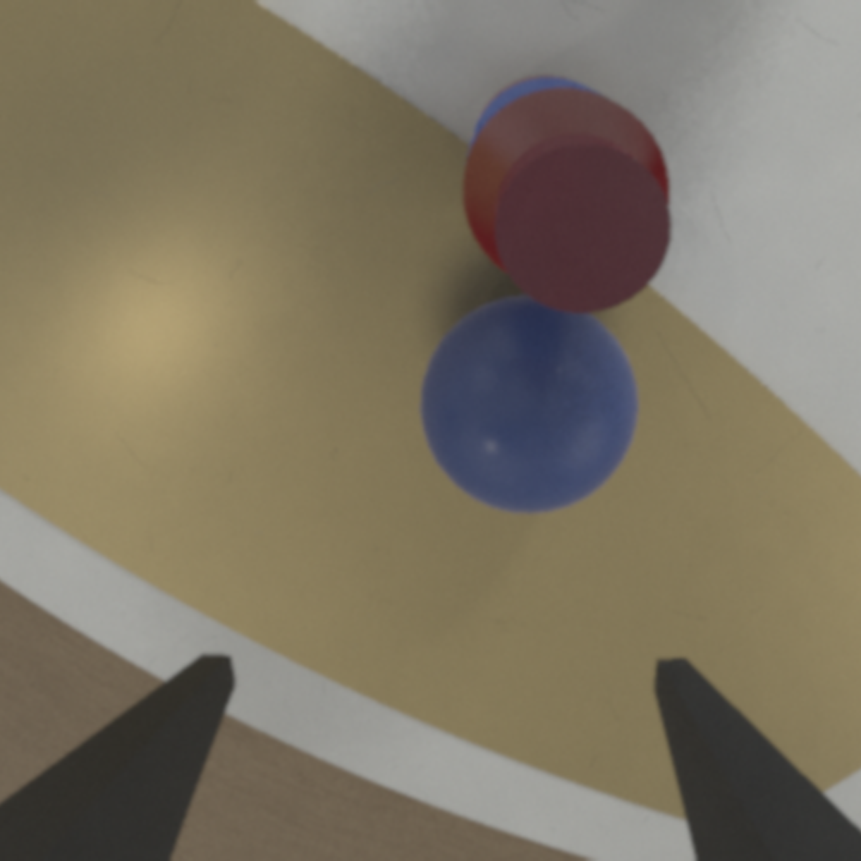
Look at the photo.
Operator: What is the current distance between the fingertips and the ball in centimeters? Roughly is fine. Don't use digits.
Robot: Seven centimetres
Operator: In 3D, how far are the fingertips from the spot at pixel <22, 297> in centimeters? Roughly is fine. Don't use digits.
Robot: Twenty-one centimetres
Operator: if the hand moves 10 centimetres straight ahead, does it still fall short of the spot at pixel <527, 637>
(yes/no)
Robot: Yes
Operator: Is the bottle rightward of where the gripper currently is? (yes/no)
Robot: Yes
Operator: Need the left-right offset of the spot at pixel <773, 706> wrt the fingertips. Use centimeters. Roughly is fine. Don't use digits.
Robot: Right by sixteen centimetres
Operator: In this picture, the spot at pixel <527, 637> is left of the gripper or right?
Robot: Right
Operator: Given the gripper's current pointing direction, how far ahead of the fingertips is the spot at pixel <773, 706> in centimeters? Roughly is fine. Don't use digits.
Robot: Eighteen centimetres
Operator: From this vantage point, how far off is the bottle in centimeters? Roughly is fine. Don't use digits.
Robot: Eleven centimetres
